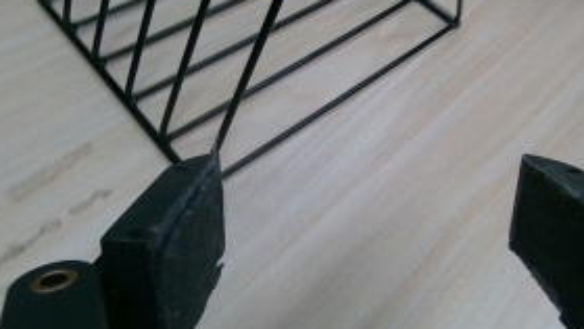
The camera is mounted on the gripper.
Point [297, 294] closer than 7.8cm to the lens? no
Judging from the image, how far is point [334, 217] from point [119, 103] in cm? about 12.2cm
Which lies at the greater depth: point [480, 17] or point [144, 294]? point [480, 17]
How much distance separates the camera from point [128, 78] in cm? about 22.2cm
